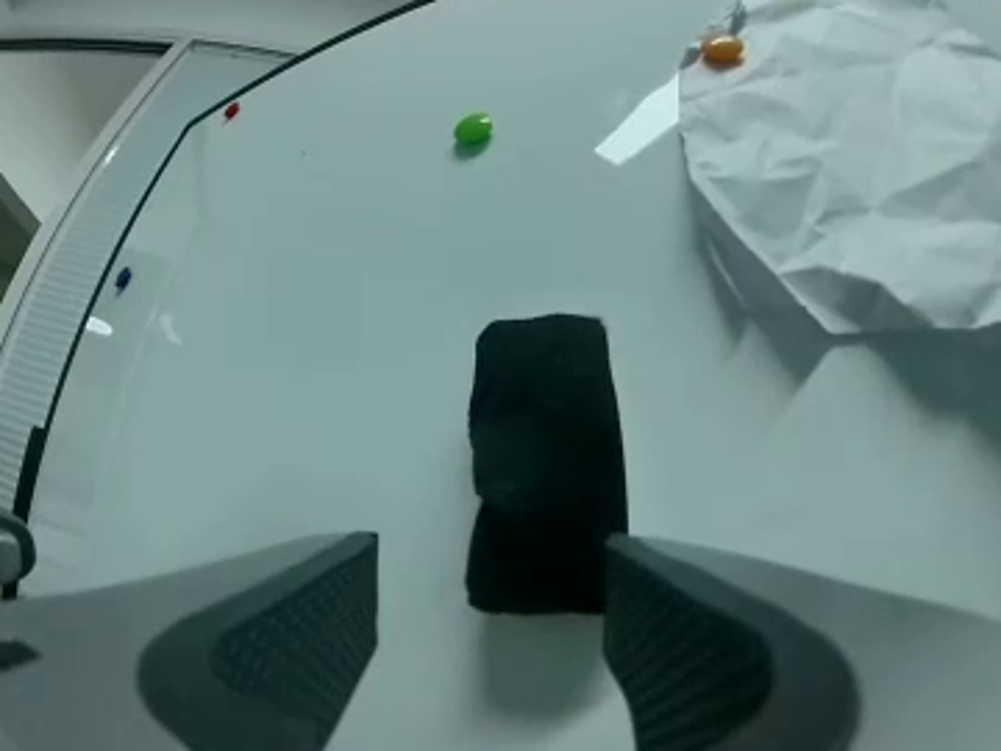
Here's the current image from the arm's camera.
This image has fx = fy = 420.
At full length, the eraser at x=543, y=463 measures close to eleven centimetres.
